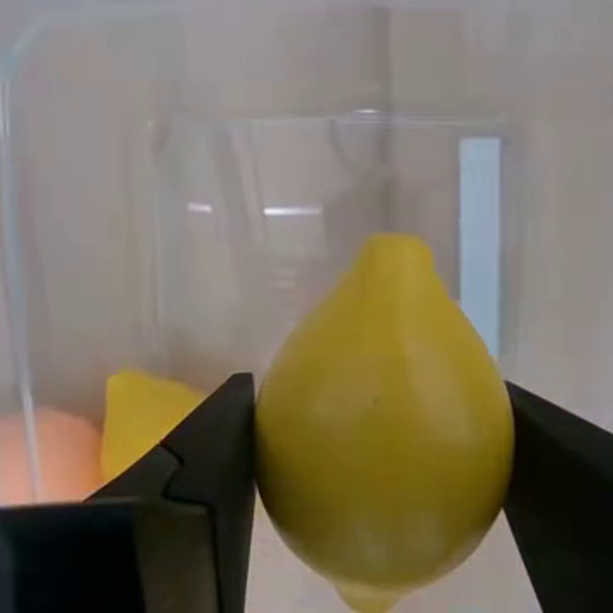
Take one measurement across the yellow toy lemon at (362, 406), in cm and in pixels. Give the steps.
Real size ≈ 4.5 cm
Edges: (310, 316), (456, 566)
Size in pixels = √((456 - 310)² + (566 - 316)²) = 290 px
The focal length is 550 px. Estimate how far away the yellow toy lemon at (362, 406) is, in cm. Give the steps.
Depth = focal length · real size / size in pixels = 550 · 4.5 / 290 = 8.5 cm
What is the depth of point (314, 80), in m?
0.17
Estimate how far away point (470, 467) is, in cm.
8.1
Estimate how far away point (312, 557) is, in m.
0.09
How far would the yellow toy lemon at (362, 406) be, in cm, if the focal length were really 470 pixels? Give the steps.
Depth = focal length · real size / size in pixels = 470 · 4.5 / 290 = 7.3 cm
